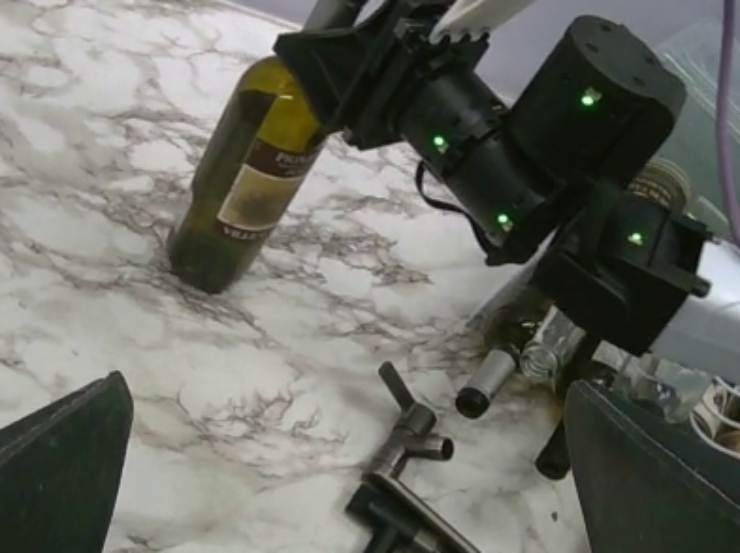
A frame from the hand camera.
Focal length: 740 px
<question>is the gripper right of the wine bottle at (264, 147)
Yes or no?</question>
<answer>yes</answer>
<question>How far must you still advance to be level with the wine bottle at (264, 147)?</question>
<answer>0.322 m from the fingertips.</answer>
